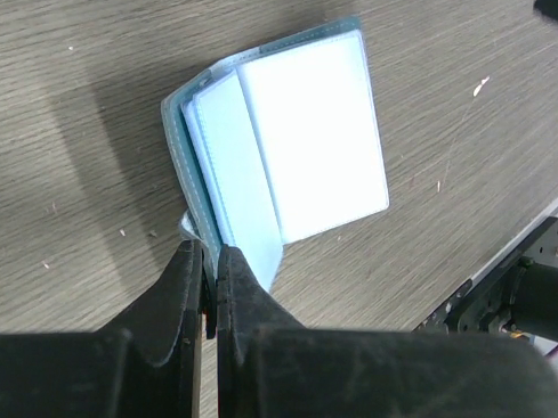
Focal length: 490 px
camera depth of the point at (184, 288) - 10.3 centimetres.
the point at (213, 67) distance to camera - 22.2 centimetres.
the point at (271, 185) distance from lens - 24.7 centimetres.
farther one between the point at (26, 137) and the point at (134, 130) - The point at (134, 130).
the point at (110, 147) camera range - 19.8 centimetres.
